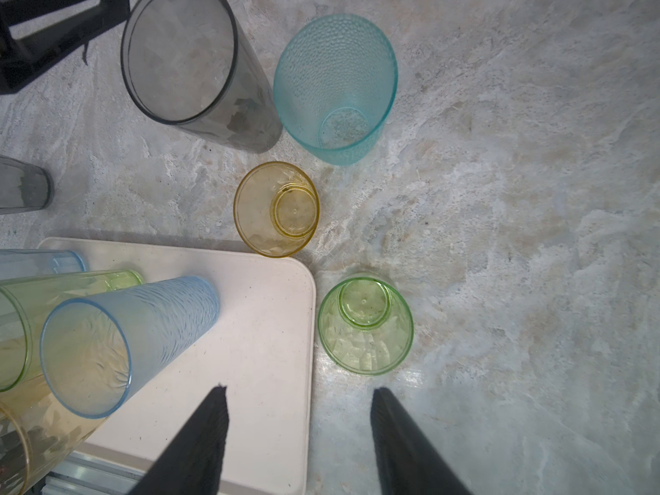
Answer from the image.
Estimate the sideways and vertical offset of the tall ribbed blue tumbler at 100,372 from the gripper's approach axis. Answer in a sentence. The alignment correction needed for the tall ribbed blue tumbler at 100,372 in the tool frame is 17.7 cm to the left and 11.6 cm down.
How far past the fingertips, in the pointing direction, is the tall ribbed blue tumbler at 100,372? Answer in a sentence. Measured along the approach axis, the fingertips are short of the tall ribbed blue tumbler at 100,372 by 10.9 cm.
